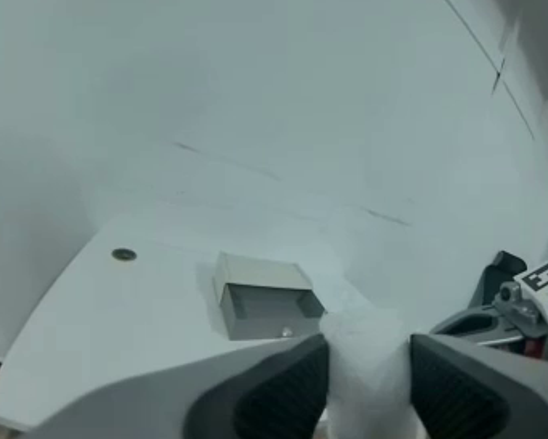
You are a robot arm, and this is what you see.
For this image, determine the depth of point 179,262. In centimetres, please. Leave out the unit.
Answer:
68.7
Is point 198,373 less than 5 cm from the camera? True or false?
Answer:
false
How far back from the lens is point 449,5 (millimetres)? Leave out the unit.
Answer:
689
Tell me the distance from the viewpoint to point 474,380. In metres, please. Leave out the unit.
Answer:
0.050
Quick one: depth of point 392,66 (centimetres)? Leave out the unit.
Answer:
74.3
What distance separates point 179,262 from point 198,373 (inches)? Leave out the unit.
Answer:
25.8
